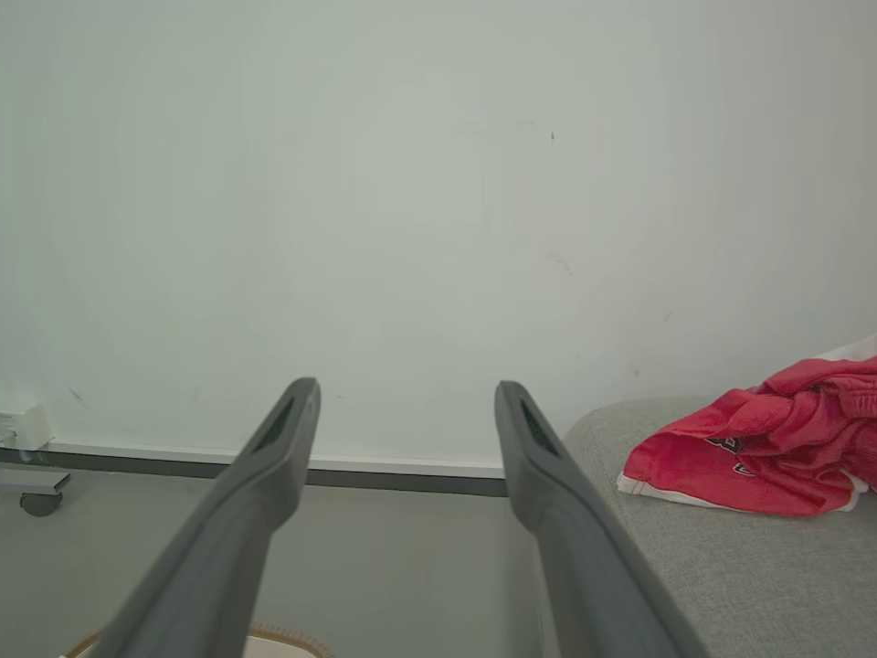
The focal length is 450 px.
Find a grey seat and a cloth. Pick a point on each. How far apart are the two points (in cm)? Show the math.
Grey seat: at (862, 583), depth ≈ 22.7 cm
Cloth: at (874, 417), depth ≈ 24.3 cm
Difference across the image ≈ 9.0 cm
Depth difference = 24.3 - 22.7 = 1.6 cm
Total distance = √(difference across the image² + depth difference²) = √(9.0² + 1.6²) = 9.1 cm
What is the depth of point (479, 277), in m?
0.638
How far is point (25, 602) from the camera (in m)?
0.607
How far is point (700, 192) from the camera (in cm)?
55.9
